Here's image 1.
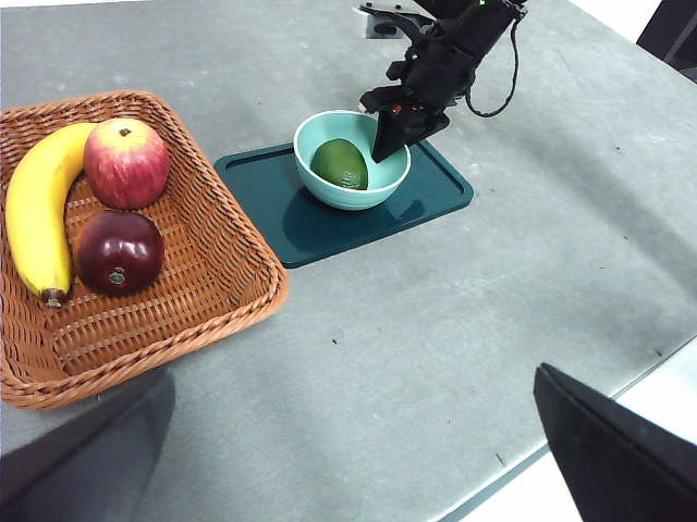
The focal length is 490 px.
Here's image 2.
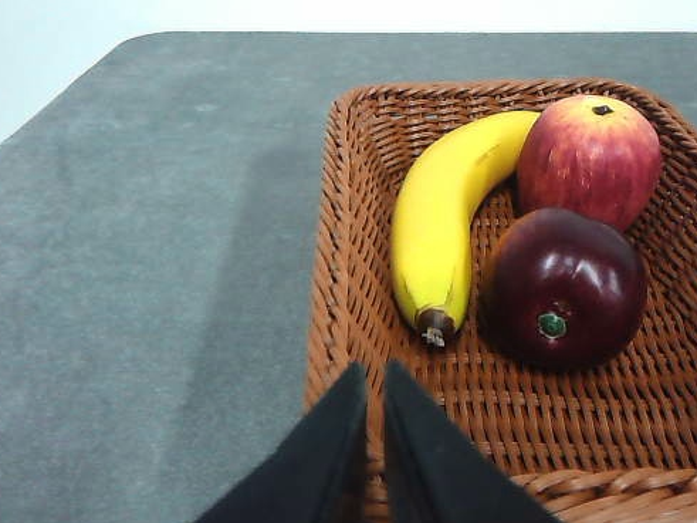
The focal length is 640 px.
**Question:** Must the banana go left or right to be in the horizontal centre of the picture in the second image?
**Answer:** left

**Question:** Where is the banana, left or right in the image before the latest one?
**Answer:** left

